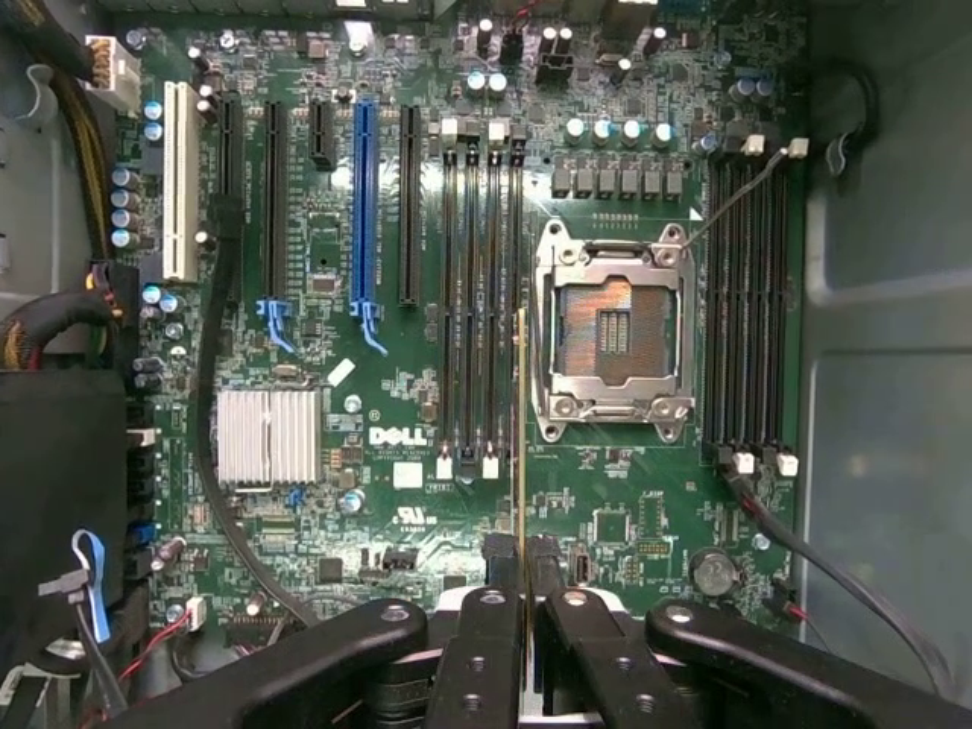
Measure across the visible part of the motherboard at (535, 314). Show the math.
Actual span ≈ 30.7 cm
Edges: (141, 319), (798, 311)
Apparent span = sqrt((798 - 141)^2 + (319 - 311)^2) = 657 px
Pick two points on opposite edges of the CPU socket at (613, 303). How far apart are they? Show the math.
Actual span ≈ 8.4 cm
Edges: (611, 421), (615, 240)
Apparent span = sqrt((615 - 611)^2 + (421 - 240)^2) = 181 px
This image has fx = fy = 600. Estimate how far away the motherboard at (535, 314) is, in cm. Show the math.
Distance = focal length * actual span / apparent span = 600 * 30.7 / 657 = 28.0 cm
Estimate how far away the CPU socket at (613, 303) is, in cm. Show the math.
Distance = focal length * actual span / apparent span = 600 * 8.4 / 181 = 27.8 cm
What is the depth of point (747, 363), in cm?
28.3
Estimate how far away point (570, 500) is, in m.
0.285
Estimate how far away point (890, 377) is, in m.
0.230
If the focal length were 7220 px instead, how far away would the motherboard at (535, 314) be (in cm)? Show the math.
Distance = focal length * actual span / apparent span = 7220 * 30.7 / 657 = 337.4 cm
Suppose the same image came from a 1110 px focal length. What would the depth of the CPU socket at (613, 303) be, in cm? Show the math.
Distance = focal length * actual span / apparent span = 1110 * 8.4 / 181 = 51.5 cm
